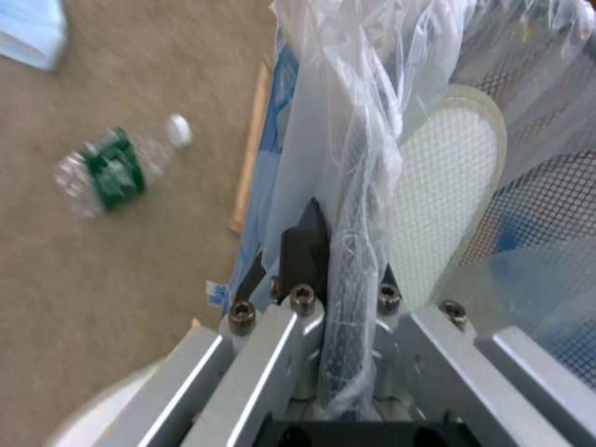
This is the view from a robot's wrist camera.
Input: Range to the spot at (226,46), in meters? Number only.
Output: 0.510
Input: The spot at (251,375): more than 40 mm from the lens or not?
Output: Yep.
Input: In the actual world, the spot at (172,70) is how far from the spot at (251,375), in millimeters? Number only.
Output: 470
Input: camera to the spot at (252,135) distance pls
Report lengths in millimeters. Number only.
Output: 494
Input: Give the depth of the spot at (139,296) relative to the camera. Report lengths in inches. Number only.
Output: 14.6
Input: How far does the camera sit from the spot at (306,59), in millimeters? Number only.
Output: 120
